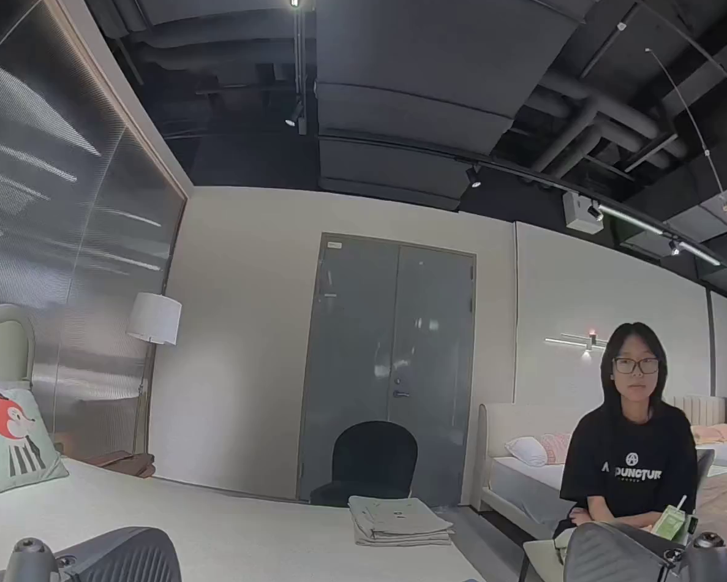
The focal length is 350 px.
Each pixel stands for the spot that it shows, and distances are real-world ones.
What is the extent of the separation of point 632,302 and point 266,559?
4.242 meters

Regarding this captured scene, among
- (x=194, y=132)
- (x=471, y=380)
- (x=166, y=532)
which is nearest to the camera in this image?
(x=166, y=532)

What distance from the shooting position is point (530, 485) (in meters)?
1.829

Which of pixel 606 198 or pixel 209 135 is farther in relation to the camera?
pixel 209 135

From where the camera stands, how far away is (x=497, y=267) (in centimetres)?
320.2

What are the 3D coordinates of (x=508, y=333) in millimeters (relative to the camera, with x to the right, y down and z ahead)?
(1337, 359, 3014)

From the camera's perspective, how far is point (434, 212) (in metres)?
3.307

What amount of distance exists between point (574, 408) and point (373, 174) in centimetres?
281.8

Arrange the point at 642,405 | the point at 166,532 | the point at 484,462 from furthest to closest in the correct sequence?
the point at 484,462 > the point at 642,405 > the point at 166,532

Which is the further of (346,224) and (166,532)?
(346,224)

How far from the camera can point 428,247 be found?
3190mm

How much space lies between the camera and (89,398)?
68.57 inches

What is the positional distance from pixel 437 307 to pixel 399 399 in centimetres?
88.0

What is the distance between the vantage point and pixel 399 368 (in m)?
2.841

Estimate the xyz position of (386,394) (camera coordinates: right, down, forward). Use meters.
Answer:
(0.191, 0.850, 2.768)

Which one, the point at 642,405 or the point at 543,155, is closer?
the point at 642,405

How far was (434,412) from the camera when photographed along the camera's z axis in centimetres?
275.8

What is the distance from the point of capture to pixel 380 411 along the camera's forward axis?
272.3cm

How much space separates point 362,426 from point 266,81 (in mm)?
3130

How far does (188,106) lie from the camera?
3.172m

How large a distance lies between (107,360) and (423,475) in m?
2.632

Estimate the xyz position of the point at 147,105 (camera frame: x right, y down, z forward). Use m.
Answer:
(-2.309, -2.129, 3.041)

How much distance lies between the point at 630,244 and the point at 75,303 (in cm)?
536.4
